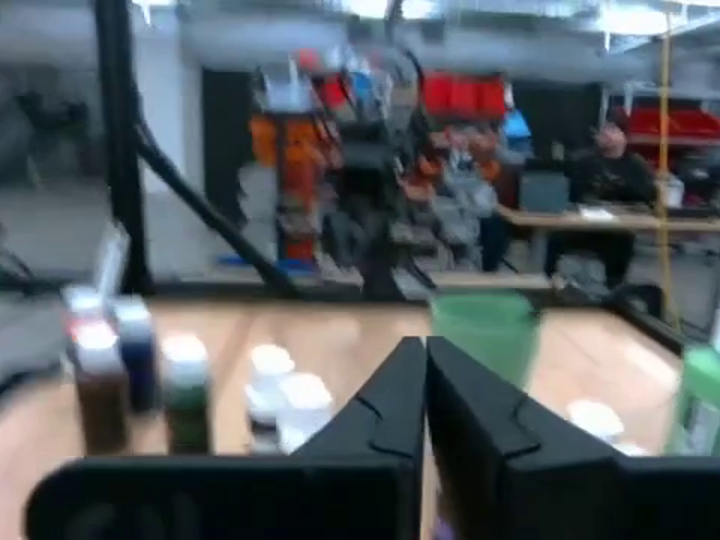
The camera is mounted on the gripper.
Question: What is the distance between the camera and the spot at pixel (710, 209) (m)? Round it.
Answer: About 2.4m.

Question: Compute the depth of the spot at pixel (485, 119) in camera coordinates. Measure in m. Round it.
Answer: About 2.1m.

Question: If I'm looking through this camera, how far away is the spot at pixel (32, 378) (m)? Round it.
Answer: About 0.5m.

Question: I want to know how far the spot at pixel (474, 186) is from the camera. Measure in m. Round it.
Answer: About 2.2m.

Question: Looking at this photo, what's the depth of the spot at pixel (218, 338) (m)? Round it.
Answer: About 0.6m.

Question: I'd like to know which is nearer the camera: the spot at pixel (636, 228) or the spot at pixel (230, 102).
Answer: The spot at pixel (636, 228).

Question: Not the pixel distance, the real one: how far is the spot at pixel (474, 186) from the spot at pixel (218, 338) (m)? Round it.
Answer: About 1.8m.

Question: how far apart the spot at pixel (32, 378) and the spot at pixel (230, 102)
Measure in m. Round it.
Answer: About 3.5m.

